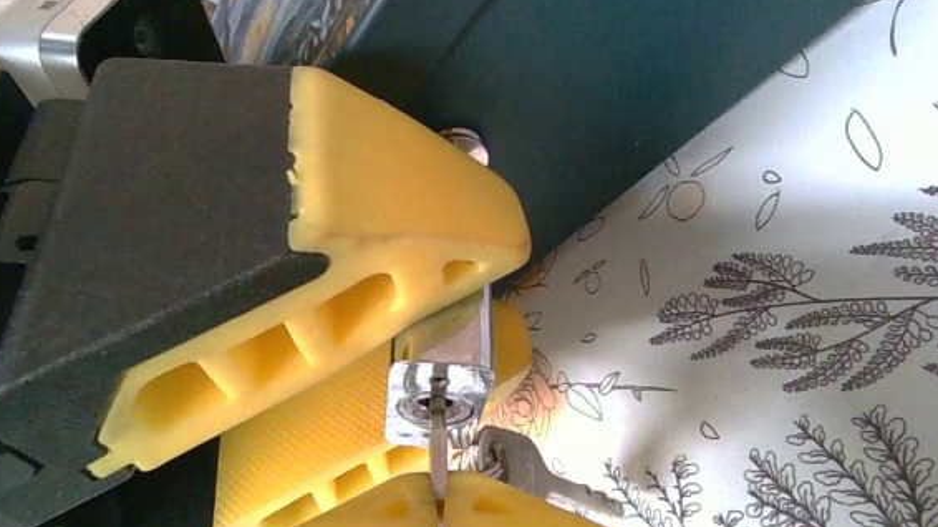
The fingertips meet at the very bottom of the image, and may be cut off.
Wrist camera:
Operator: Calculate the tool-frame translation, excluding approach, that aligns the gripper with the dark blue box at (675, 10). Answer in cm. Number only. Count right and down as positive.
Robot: [4.1, -6.4]
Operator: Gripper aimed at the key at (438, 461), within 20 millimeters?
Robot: Yes.
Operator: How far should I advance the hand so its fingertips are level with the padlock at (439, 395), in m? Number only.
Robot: 0.012
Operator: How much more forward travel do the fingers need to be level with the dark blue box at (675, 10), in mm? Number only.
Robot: 46
